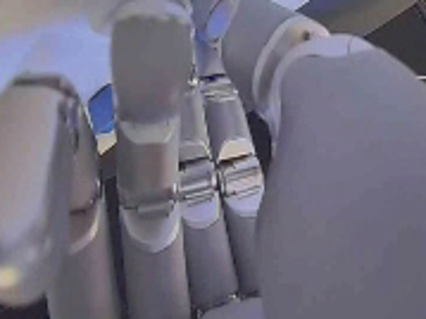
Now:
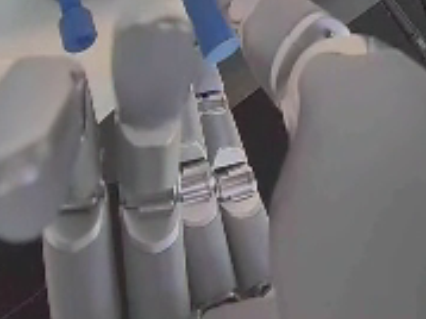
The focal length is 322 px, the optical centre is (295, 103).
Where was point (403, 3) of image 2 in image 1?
out of view
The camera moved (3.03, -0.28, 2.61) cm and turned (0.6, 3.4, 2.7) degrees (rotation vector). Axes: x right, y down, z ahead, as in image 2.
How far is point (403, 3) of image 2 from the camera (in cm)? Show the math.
In image 1: out of view, so can't triangulate
Depth: about 66.9 cm
